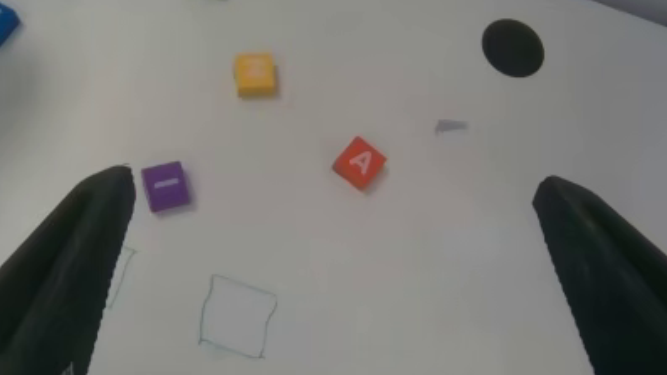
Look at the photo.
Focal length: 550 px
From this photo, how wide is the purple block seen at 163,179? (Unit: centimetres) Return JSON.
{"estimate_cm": 2.9}
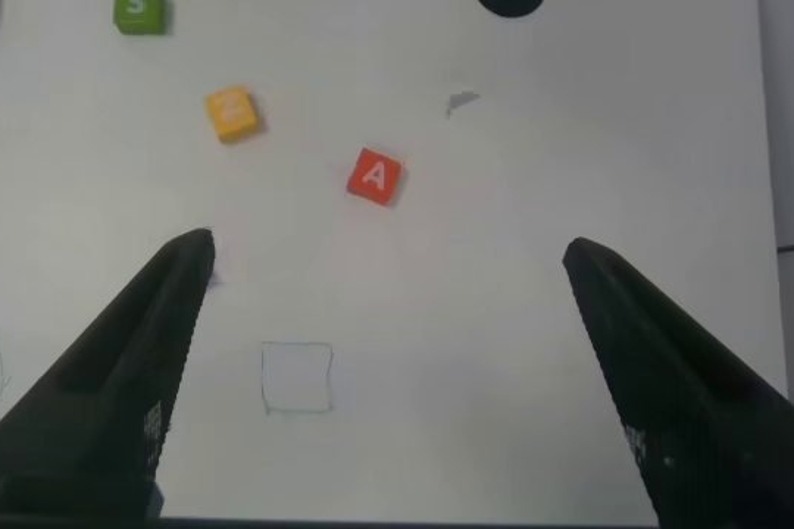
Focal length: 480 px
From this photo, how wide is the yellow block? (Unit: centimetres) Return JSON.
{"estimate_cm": 2.9}
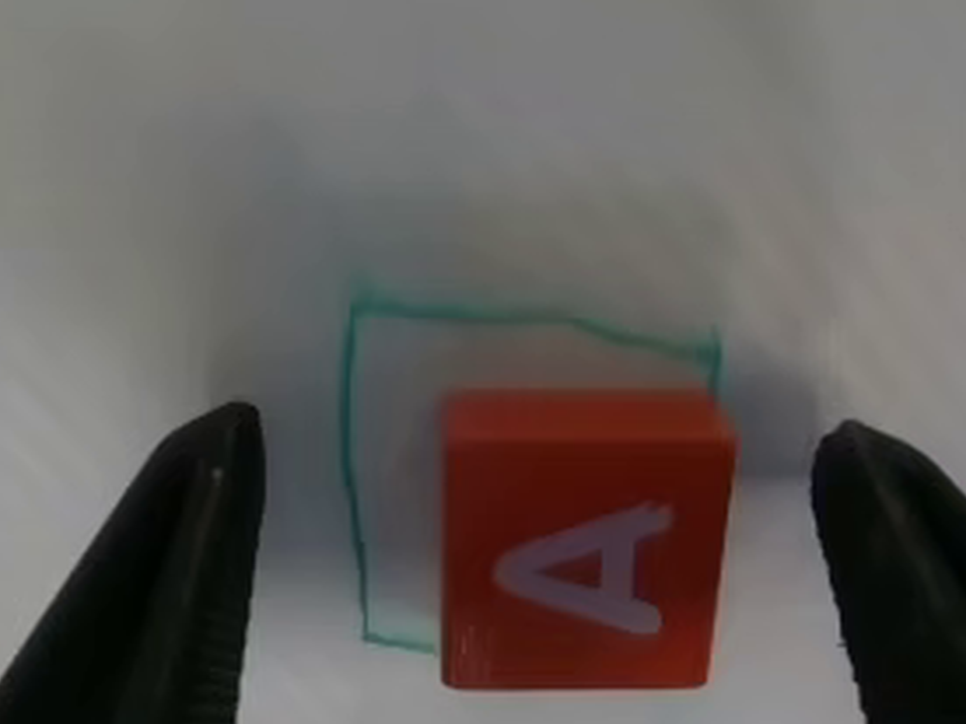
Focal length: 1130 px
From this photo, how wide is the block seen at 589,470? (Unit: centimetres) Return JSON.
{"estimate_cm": 2.9}
